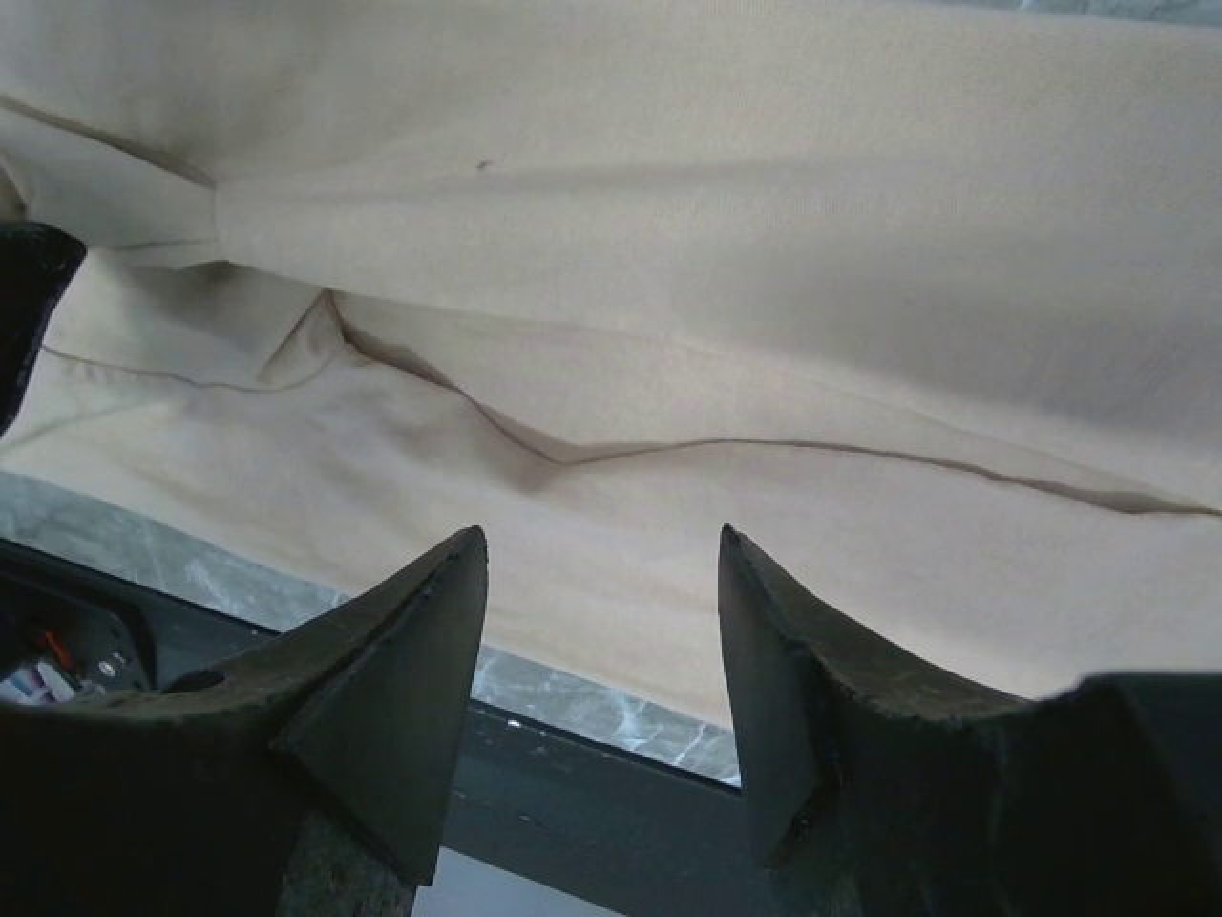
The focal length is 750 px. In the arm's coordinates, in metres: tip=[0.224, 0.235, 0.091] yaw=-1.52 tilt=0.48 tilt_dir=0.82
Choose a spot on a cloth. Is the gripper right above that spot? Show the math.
Cloth: at (600, 281)
Going straight down, the gripper lands at: (705, 386)
Gap right in the image ~ -0.031 m
Gap up in the image ~ 0.029 m
Image right, in the arm's axes = (cos(yaw), sin(yaw)) = (cos(-1.52), sin(-1.52)) = (0.051, -0.999)
Image up, in the arm's axes = (-sin(yaw), cos(yaw)) = (0.999, 0.051)
Move = gap right * image right + gap up * image up = -0.031 * (0.051, -0.999) + 0.029 * (0.999, 0.051) = (0.027, 0.032) m
New position = tip + move = (0.224, 0.235) + (0.027, 0.032) = (0.251, 0.267) m
Distance to move = sqrt(0.027**2 + 0.032**2) = 0.042 m
Lined up (within 0.02 m)? 0.042 >= 0.02, so no
